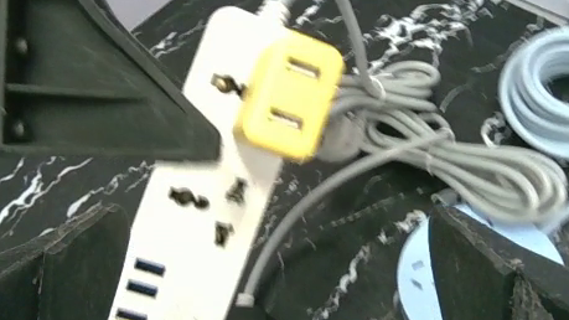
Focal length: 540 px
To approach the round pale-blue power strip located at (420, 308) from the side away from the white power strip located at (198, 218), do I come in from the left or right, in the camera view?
right
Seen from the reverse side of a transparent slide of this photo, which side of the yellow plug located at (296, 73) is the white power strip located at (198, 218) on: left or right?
right
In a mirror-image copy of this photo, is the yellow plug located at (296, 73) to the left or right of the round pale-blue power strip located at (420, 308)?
right
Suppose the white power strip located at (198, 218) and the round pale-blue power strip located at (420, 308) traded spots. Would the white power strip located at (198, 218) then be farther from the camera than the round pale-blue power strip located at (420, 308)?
yes
